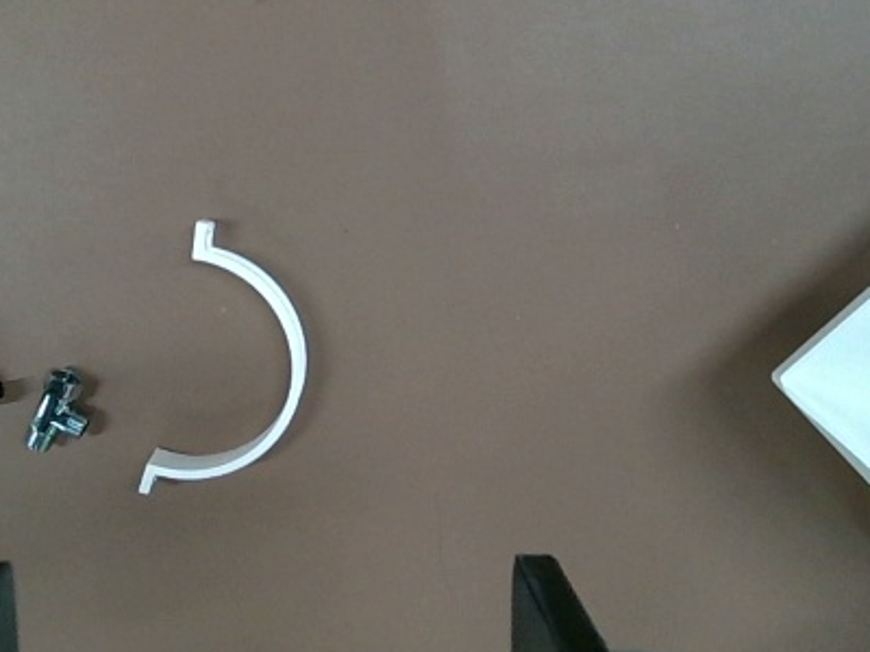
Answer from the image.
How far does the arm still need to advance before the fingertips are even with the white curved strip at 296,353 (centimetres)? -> 40.3 cm
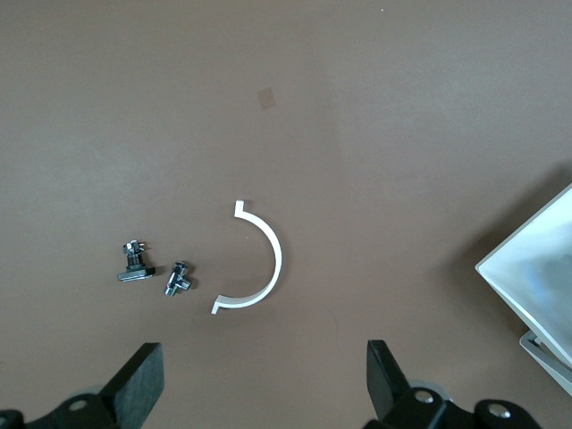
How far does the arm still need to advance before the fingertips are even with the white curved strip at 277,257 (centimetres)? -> 39.8 cm
